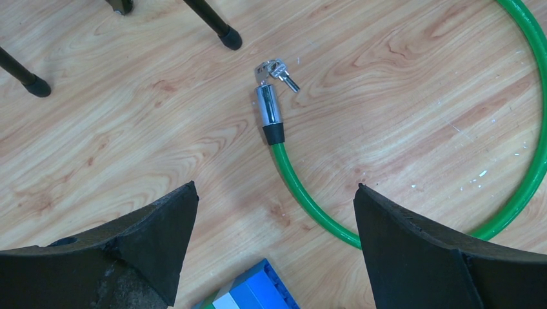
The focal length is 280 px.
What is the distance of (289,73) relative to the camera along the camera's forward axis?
29.1cm

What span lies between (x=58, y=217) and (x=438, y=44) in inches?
17.44

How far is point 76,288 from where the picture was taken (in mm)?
59

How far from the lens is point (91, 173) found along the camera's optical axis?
0.978 feet

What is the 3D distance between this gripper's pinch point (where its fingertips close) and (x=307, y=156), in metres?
0.143

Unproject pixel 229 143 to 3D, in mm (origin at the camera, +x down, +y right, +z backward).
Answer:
(-14, -51, -292)

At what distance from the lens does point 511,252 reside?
0.228 ft

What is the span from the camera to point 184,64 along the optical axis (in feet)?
0.974

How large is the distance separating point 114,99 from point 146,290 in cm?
27.0

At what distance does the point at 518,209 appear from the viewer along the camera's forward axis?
26.5 cm

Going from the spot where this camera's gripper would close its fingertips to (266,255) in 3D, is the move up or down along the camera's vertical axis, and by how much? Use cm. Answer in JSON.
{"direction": "down", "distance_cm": 8.4}

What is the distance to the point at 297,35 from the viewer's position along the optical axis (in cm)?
29.2

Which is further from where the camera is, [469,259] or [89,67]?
[89,67]

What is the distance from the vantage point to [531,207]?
0.275 m

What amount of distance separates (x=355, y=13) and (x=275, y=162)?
0.177 metres

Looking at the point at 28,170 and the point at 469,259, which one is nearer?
the point at 469,259

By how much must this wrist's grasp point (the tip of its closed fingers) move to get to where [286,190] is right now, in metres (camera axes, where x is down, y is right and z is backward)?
(0.017, 0.010, -0.138)

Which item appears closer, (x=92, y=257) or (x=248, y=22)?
(x=92, y=257)

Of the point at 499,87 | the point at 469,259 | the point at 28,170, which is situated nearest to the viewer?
the point at 469,259

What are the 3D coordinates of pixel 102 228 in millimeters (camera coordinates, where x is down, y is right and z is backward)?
(22, -56, -87)

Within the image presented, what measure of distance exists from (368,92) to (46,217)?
14.56 inches

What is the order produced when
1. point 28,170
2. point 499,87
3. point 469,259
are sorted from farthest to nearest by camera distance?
point 28,170
point 499,87
point 469,259

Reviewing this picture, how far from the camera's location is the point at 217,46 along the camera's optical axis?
29.6cm

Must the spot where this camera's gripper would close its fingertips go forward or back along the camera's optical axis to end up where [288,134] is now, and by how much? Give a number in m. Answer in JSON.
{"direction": "forward", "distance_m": 0.140}

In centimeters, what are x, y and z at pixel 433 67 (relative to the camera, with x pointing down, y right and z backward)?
(-9.2, 15.9, -28.4)

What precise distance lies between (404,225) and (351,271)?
21.4 cm

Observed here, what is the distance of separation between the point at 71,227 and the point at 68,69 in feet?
0.566
